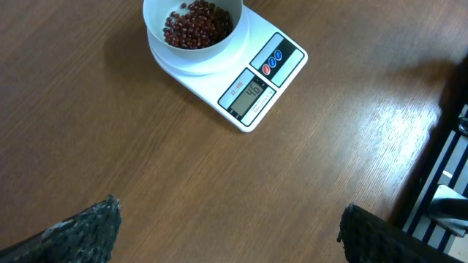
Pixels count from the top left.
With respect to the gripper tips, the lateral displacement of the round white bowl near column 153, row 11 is 10.2 cm to the left.
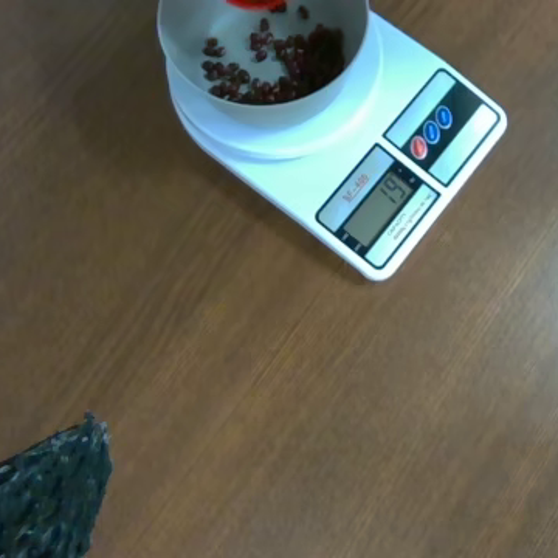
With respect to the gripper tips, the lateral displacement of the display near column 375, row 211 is 1.6 cm to the right.
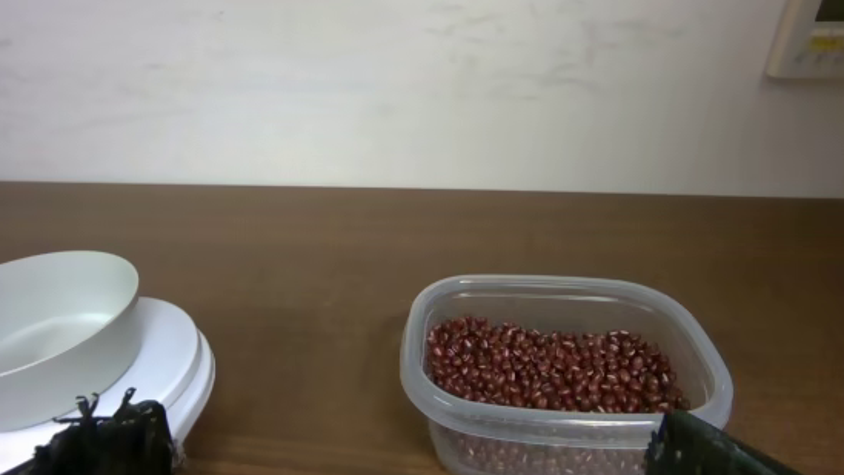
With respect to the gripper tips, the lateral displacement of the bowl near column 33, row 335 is 24.7 cm to the left.
